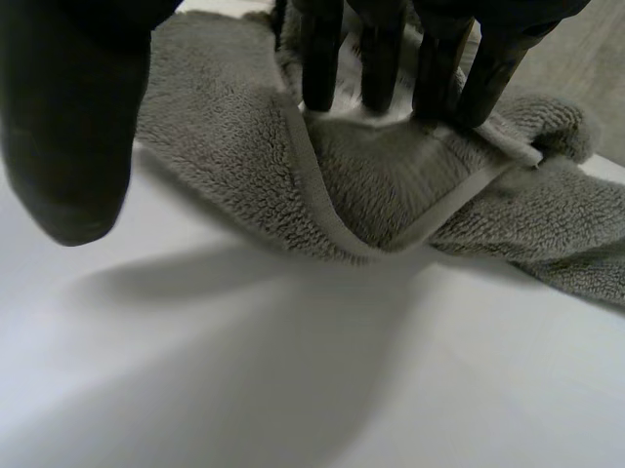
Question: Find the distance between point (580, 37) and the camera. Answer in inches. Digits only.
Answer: 20.5

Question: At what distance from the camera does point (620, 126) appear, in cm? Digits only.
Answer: 51.6

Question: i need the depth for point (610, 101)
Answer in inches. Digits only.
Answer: 20.3

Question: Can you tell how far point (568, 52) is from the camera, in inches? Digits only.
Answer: 21.0

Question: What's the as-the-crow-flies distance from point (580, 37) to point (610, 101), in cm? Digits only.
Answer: 9.7

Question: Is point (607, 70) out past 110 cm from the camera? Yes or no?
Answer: no

